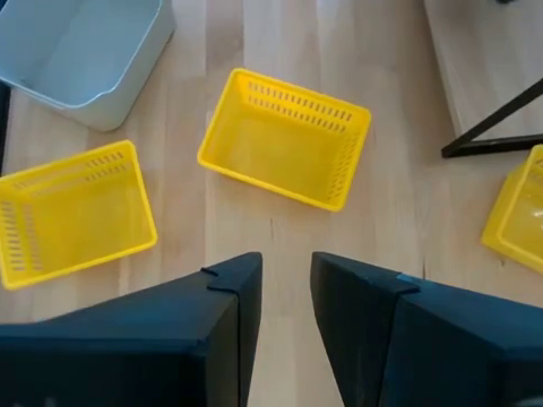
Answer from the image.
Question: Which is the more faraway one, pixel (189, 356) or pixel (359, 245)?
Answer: pixel (359, 245)

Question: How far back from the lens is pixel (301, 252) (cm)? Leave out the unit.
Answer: 40.0

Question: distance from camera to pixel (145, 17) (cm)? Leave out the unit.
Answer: 45.7

